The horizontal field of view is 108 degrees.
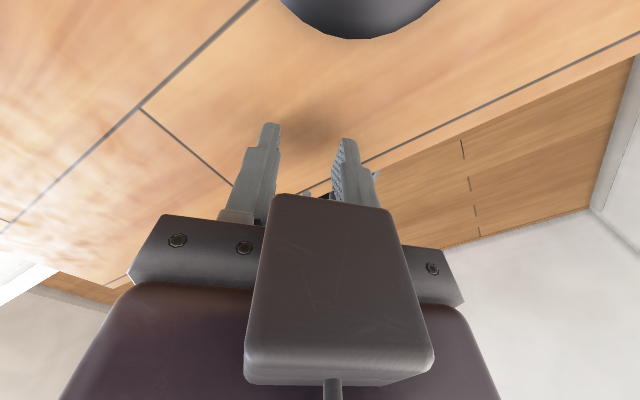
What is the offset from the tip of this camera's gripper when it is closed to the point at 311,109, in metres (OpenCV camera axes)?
(0.002, -0.027, 0.001)

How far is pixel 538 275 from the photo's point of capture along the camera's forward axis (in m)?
1.378

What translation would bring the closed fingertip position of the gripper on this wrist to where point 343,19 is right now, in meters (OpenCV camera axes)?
(0.017, -0.038, -0.061)

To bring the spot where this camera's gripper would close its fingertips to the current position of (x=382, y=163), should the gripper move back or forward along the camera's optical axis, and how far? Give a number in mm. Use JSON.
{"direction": "forward", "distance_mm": 34}

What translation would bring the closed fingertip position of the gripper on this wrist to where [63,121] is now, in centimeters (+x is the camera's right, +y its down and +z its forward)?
(-16.7, -2.0, 0.5)

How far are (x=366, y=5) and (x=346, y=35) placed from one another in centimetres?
1.3

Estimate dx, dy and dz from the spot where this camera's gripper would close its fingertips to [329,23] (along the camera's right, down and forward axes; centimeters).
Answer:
(1.2, -3.8, -5.9)

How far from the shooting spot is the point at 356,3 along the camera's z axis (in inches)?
3.53

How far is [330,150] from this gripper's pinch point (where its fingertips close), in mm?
29

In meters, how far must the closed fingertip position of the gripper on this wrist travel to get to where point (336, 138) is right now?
0.029

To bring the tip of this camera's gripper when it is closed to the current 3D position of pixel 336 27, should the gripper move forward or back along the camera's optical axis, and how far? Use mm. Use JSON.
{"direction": "back", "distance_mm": 58}

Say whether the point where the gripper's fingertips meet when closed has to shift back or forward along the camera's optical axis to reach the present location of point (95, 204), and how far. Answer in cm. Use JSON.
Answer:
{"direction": "forward", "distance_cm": 6.2}

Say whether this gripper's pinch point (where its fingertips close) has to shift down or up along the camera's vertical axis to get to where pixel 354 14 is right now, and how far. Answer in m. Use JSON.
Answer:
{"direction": "up", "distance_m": 0.040}

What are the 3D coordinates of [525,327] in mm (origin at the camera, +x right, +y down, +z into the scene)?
(1121, 695, 1276)

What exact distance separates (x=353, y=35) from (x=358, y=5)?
11 mm

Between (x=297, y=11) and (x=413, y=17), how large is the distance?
0.155 ft

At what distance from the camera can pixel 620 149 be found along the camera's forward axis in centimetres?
106.2

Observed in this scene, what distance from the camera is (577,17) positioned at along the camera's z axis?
123 mm

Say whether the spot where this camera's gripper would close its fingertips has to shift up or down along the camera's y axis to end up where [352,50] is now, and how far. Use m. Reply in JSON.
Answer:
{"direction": "up", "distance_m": 0.051}

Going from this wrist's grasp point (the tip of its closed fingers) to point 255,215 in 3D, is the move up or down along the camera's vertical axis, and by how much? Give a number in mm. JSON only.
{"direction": "down", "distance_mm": 39}
